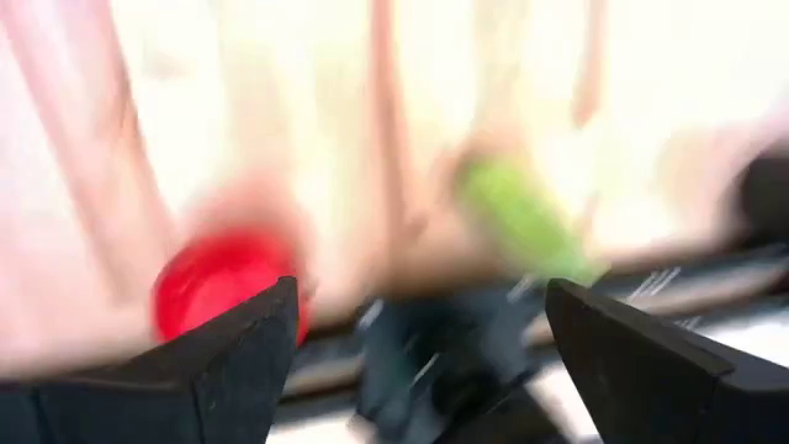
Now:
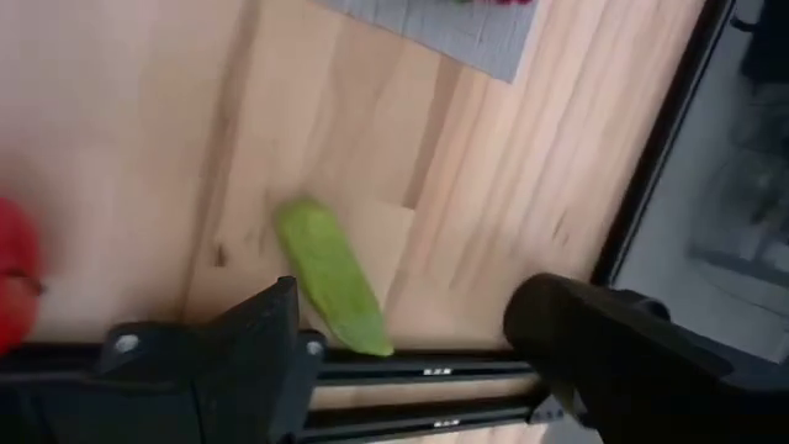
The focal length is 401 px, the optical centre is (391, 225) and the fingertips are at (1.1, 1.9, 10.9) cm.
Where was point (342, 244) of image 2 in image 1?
[529, 187]
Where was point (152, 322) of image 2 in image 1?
[380, 299]
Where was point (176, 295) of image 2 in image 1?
[390, 271]
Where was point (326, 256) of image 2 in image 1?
[512, 201]
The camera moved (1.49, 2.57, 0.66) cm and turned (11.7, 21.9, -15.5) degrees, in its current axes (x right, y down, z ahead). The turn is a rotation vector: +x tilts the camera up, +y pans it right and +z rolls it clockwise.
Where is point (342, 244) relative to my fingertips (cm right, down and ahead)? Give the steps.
Match in image 1: (529, 187)
Lens distortion: small
With the camera's turn undone = (529, 187) rotated by (-11.7, -21.9, 15.5) degrees = (366, 285)
Parallax in y = 285 - 244 = 41 px
Pixels from centre = 285 - 225 = 60 px
Depth = (focal length × move down - pixels from centre × move ahead) / parallax = (401 × 2.57 - 60 × 0.66) / 41 = (1030.57 - 39.6) / 41 = 990.97 / 41 = 24.2 cm
Right of the camera = (x - centre x) × depth / focal length = (342 - 391) × 24.2 / 401 = -3.0 cm
Down from the camera = (y - centre y) × depth / focal length = (244 - 225) × 24.2 / 401 = 1.1 cm
From the fingertips = (right, down, depth) - fingertips = (-3.0, 1.1, 24.2) - (1.1, 1.9, 10.9) = (-4.1, -0.8, 13.3) cm
Is that point where the fingertips would close? no
